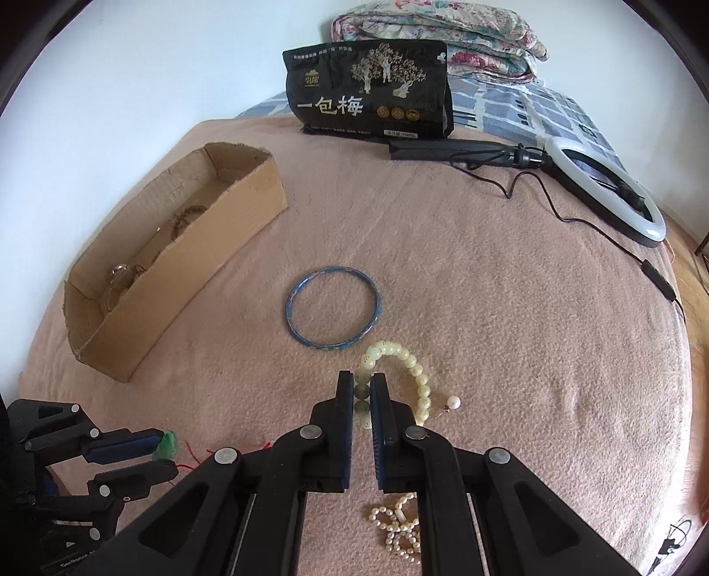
Operator: At what distance from the camera does the spot at [512, 157] appear? Reply in plain English.
Robot: It's 26.8 cm away.
Operator: How long would a straight line from the spot at [429, 180] to the spot at [279, 151] be? Reply in plain English.
Robot: It's about 22.2 cm.
Operator: How far are the spot at [442, 266] and the spot at [473, 419] from each other? Reply in plain English.
Robot: Just about 11.9 cm.
